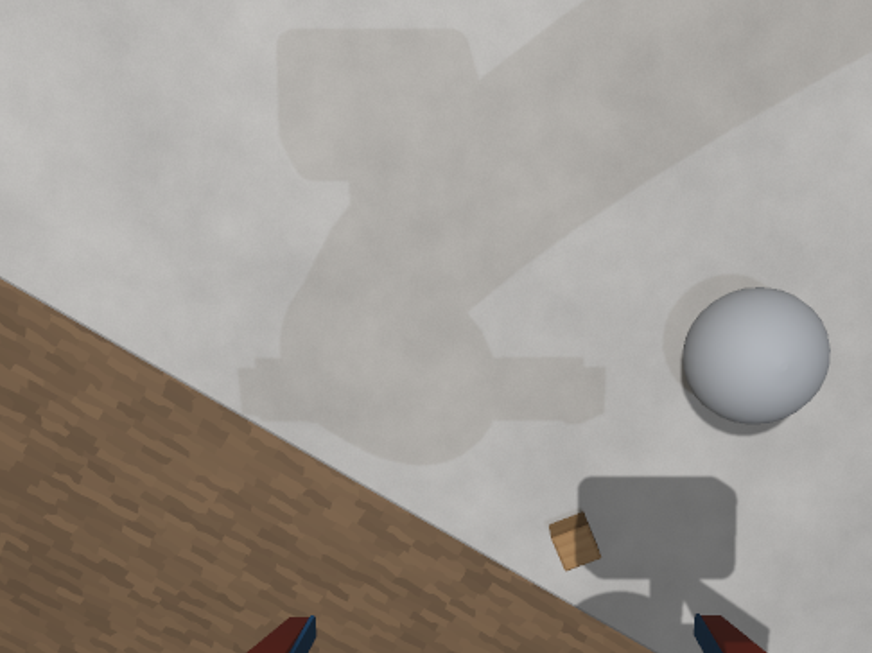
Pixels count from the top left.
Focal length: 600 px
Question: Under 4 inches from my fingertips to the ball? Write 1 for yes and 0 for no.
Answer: 0

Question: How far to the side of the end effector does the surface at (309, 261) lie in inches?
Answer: left by 3 inches

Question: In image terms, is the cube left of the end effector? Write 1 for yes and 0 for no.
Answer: 0

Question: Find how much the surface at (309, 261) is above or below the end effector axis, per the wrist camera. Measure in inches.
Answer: up by 4 inches

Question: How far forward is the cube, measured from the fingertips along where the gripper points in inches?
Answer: 5 inches

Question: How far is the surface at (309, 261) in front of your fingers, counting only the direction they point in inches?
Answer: 6 inches

